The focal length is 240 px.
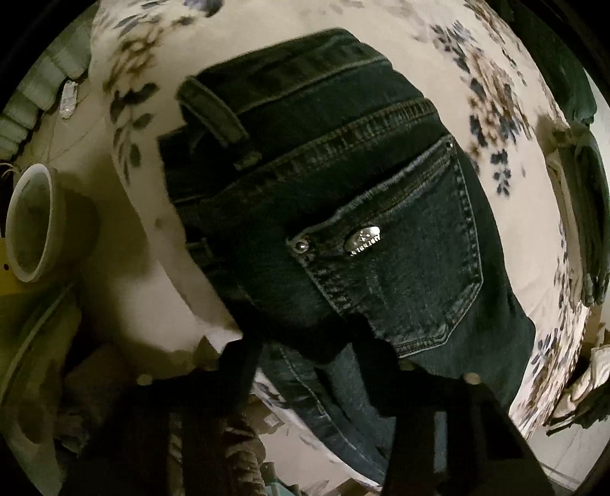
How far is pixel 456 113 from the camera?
0.469 ft

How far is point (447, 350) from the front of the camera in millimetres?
139

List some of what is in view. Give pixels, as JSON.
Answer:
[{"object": "cream floral bedspread", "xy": [534, 237]}, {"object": "round white bucket", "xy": [34, 225]}]

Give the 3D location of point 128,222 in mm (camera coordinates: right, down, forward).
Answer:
(-457, -96, 467)

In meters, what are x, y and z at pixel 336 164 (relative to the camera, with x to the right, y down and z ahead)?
(0.013, -0.043, 0.099)

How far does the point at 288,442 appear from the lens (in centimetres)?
62.0

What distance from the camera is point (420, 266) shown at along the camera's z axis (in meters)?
0.120

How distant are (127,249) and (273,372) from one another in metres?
0.571

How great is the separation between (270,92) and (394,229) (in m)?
0.091

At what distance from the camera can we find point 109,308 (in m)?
0.458

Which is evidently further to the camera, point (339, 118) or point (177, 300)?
point (177, 300)

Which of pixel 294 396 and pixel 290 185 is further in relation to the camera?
pixel 294 396

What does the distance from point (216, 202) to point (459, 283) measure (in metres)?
0.152

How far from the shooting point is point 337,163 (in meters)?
0.099

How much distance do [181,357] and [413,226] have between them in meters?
0.624

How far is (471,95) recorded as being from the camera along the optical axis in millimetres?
141

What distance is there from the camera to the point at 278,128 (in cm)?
9.4
